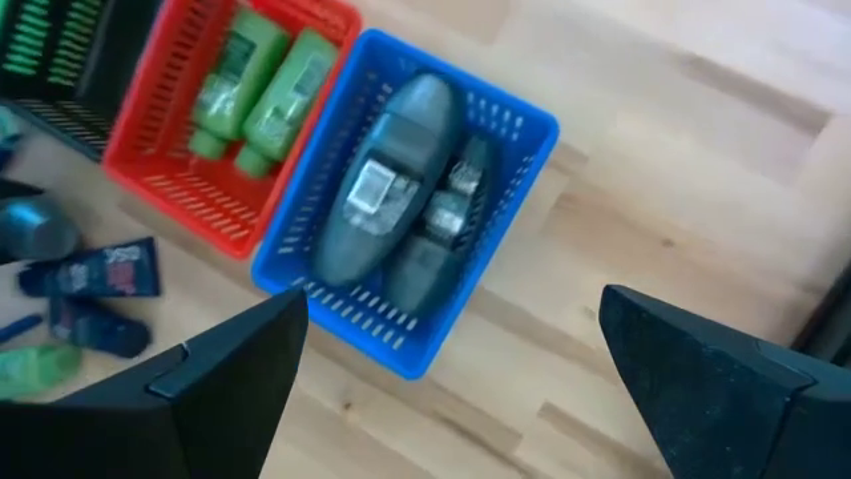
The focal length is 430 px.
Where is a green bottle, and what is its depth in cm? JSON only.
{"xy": [279, 113], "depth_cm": 26.2}
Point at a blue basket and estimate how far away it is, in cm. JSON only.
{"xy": [396, 338], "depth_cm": 24.2}
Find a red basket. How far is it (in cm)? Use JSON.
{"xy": [220, 201], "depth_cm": 28.6}
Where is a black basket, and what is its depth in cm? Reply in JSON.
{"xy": [72, 40], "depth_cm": 30.9}
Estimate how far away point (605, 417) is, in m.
0.27
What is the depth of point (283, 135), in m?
0.27
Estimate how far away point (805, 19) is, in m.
0.23
